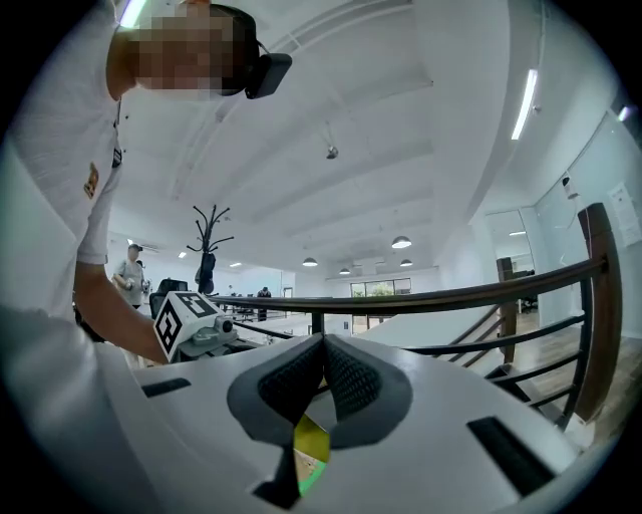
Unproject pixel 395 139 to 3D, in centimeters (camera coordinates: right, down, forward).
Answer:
(168.3, -272.1, 272.0)

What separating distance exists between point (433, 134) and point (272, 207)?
5.204 m

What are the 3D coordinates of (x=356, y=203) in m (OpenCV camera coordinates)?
(1.221, -1.937, 5.066)

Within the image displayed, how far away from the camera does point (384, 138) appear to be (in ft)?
8.996

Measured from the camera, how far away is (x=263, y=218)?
18.985 ft

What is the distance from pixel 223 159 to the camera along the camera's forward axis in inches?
117.55

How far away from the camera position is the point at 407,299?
568 mm

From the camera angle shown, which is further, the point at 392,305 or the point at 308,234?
the point at 308,234

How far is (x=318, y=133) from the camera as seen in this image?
268.8 centimetres

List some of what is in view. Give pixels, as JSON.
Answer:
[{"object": "yellow box", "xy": [311, 442]}, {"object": "railing", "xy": [542, 285]}]

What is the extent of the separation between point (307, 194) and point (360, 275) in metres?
5.668

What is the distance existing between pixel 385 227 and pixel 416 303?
21.557ft

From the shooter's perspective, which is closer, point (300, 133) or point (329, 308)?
point (329, 308)

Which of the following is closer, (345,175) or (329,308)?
(329,308)

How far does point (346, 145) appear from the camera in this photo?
2.993m

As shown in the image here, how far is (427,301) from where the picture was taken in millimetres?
509

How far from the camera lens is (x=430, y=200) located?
4.570 m

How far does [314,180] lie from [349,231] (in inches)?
130.16
